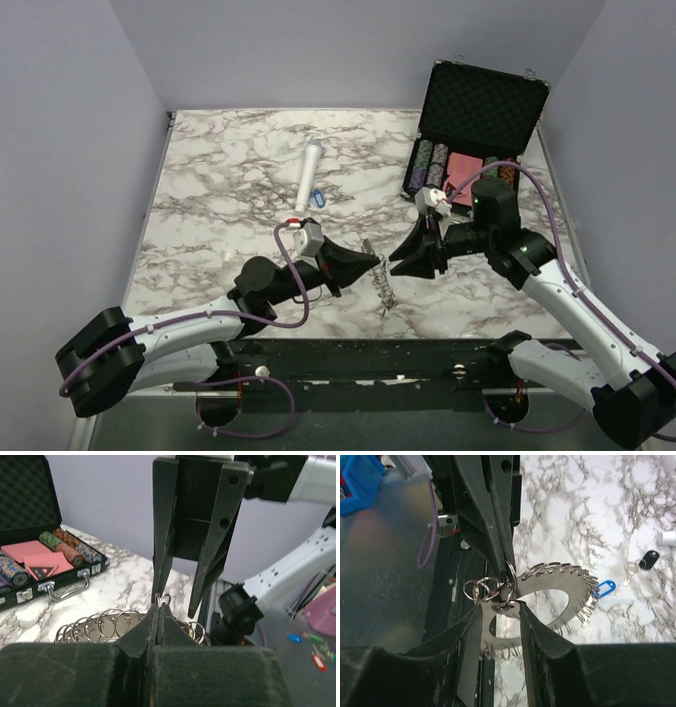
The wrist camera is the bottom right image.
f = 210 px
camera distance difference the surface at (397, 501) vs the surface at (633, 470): 0.16 m
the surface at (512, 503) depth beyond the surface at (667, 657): 0.16 m
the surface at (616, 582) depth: 0.38 m
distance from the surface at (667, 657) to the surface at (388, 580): 0.58 m
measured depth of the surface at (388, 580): 0.51 m
